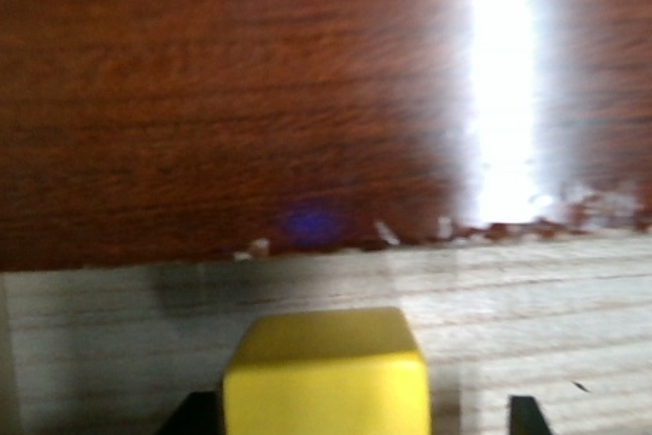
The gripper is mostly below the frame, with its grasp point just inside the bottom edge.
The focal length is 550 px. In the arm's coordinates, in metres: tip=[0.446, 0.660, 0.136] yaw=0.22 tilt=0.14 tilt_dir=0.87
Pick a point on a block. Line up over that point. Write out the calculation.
Block: at (326, 388)
Spot straight below the gripper: (367, 414)
Offset right in the image ≈ -0.011 m
Offset up in the image ≈ 0.020 m
Image right, in the arm's axes = (cos(yaw), sin(yaw)) = (cos(0.22), sin(0.22)) = (0.976, 0.218)
Image up, in the arm's axes = (-sin(yaw), cos(yaw)) = (-0.218, 0.976)
Move = offset right × image right + offset up × image up = -0.011 × (0.976, 0.218) + 0.020 × (-0.218, 0.976) = (-0.015, 0.017) m
Target = tip + move = (0.446, 0.660) + (-0.015, 0.017) = (0.431, 0.677) m
Distance to move = √((-0.015)² + 0.017²) = 0.023 m
Lined up to begin with (within 0.02 m)? 0.023 ≥ 0.02, so no
